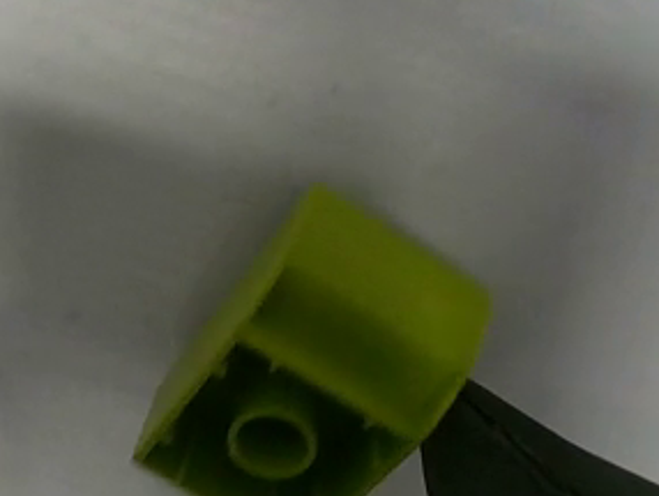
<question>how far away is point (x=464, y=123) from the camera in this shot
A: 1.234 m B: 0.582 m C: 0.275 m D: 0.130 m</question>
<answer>D</answer>
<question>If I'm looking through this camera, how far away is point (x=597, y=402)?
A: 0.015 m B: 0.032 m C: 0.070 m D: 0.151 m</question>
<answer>D</answer>
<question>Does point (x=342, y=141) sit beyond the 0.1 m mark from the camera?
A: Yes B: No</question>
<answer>A</answer>
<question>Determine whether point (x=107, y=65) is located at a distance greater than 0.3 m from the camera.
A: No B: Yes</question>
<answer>A</answer>
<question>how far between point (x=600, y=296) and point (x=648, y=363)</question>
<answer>0.015 m</answer>
